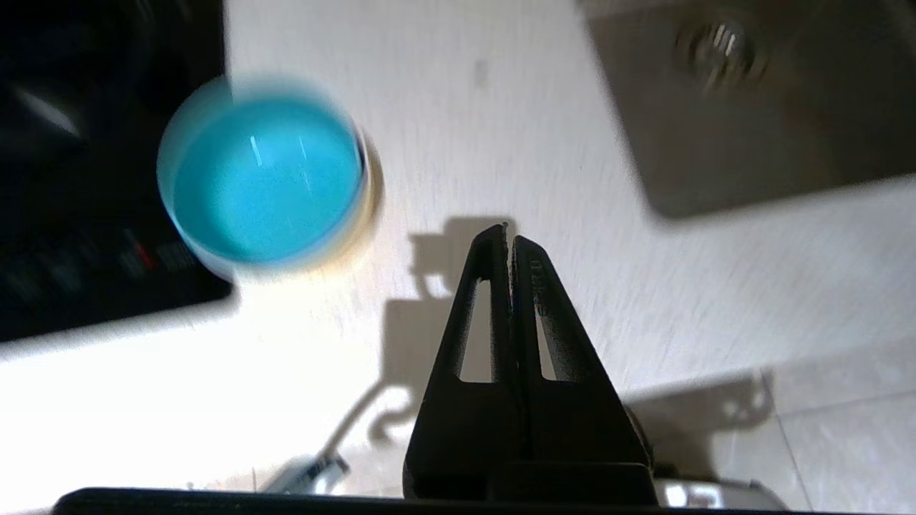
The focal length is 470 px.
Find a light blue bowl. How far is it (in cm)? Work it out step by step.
Location: (259, 165)
Edge pixels: (244, 97), (280, 262)
Apparent size = sqrt((280 - 244)**2 + (262 - 97)**2) = 169 px
Real size ~ 10.3 cm
Distance = focal length * real size / apparent size = 470 * 10.3 / 169 = 28.6 cm
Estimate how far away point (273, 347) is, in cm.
30.3
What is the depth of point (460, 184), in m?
0.33
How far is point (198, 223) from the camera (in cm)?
27.4
